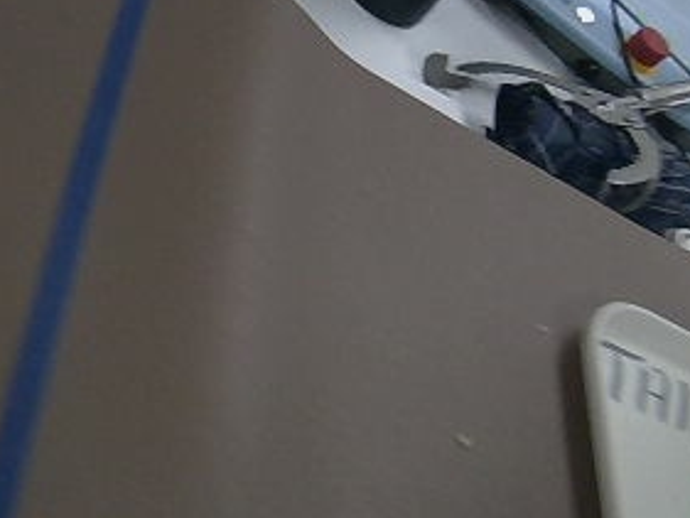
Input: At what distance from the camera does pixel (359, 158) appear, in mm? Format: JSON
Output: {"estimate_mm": 452}
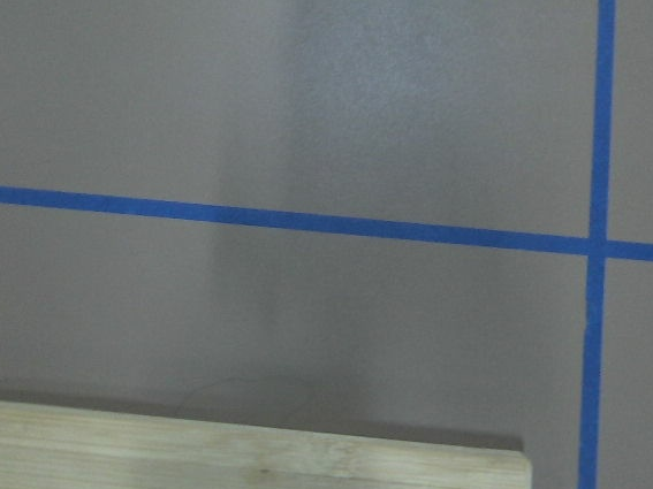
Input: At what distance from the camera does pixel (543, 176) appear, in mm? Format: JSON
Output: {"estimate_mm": 309}
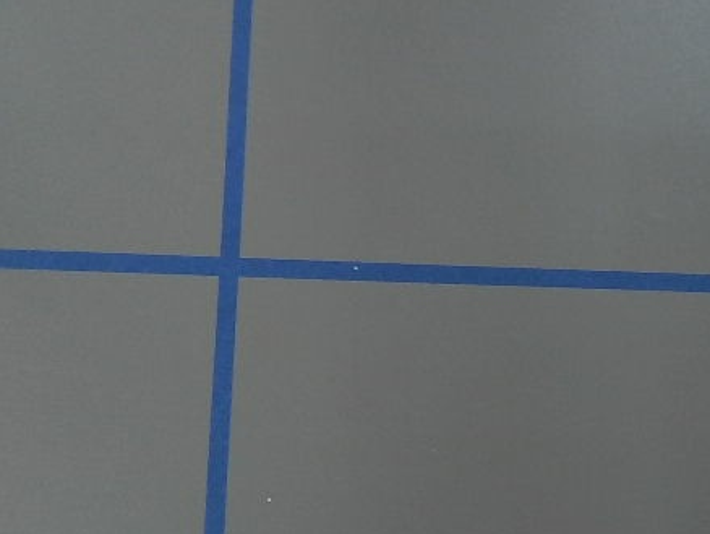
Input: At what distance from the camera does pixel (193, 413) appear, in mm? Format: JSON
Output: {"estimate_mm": 382}
